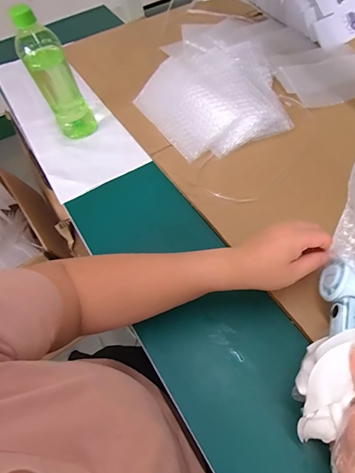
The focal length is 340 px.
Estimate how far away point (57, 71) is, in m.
0.540
